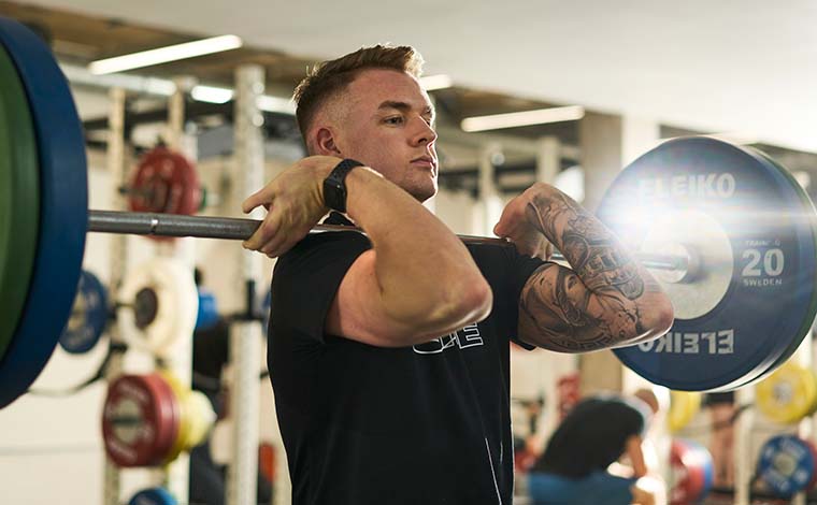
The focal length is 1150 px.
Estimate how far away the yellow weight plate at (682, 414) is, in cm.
701.6
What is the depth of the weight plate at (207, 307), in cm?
513.5
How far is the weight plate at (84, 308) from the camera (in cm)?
493.8
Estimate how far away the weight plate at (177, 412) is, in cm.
481.6
